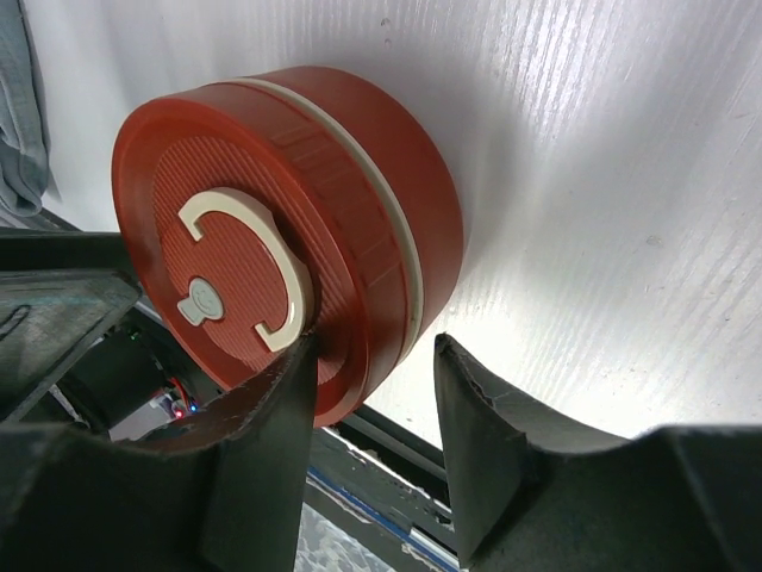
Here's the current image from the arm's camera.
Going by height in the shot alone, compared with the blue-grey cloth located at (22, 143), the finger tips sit lower.
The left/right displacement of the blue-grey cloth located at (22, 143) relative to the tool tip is 24cm left.
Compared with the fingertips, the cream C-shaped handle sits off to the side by 4cm left.
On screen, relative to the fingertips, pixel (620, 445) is lower.
